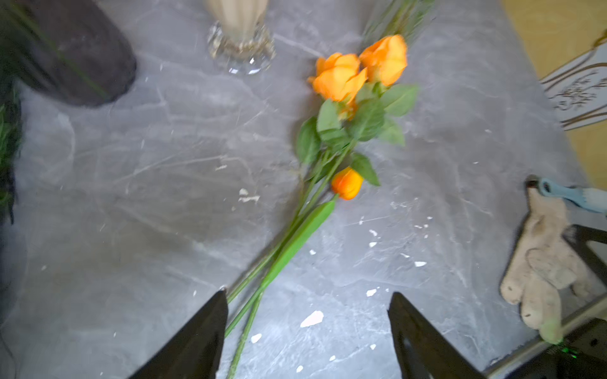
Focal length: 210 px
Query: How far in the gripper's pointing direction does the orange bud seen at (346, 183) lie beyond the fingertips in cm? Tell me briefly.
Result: 16.7 centimetres along the approach axis.
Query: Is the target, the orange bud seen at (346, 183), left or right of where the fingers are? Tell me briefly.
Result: Right, as far as I can tell.
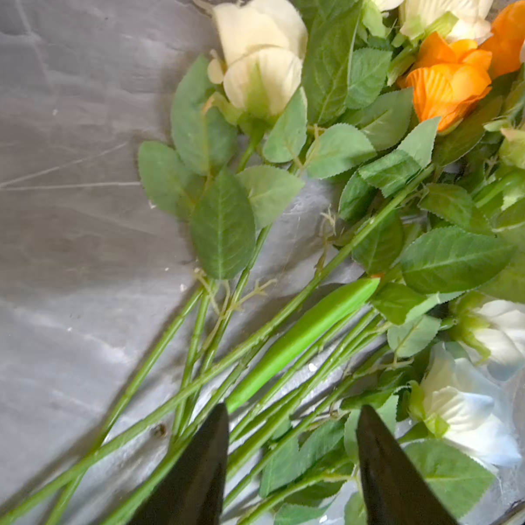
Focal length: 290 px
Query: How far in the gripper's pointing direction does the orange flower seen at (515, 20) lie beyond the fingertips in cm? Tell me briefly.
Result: 20.2 centimetres along the approach axis.
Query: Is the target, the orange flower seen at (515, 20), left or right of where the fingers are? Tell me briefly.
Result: Right, as far as I can tell.
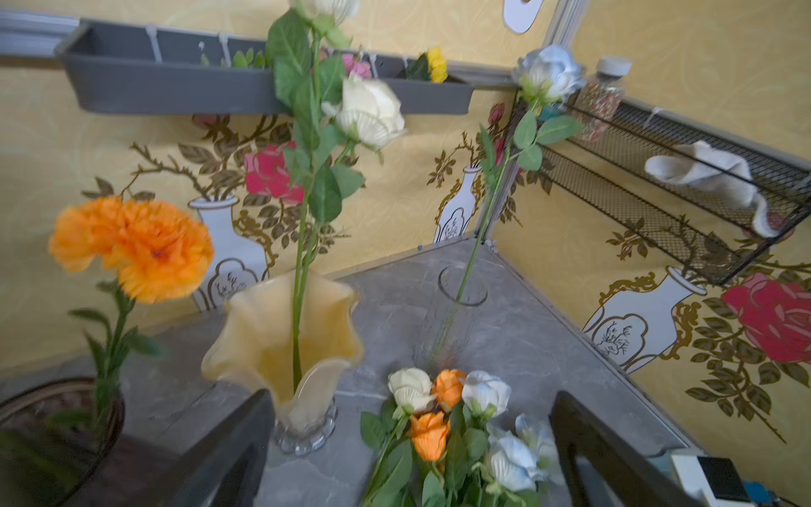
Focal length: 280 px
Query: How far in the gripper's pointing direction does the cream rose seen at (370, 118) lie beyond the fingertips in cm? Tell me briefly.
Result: 22.5 centimetres along the approach axis.
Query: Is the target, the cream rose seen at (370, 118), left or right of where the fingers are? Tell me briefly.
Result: Left, as far as I can tell.
